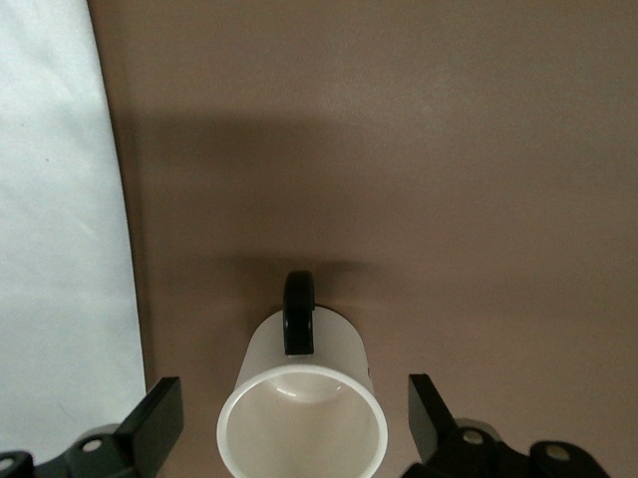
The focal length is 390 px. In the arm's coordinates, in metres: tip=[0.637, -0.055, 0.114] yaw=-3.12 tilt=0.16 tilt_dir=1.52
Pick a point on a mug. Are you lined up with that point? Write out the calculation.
Mug: at (301, 403)
Spot straight below the gripper: (301, 323)
Error right in the picture: about -0.005 m
Error up in the picture: about -0.104 m
Picture right, in the arm's axes = (cos(yaw), sin(yaw)) = (cos(-3.12), sin(-3.12)) = (-1.000, -0.022)
Picture up, in the arm's axes = (-sin(yaw), cos(yaw)) = (0.022, -1.000)
Move = error right * picture right + error up * picture up = -0.005 * (-1.000, -0.022) + (-0.104) * (0.022, -1.000) = (0.003, 0.104) m
New position = tip + move = (0.637, -0.055) + (0.003, 0.104) = (0.640, 0.049) m
Distance to move = sqrt(0.003^2 + 0.104^2) = 0.104 m
Lined up (within 0.02 m)? 0.104 >= 0.02, so no
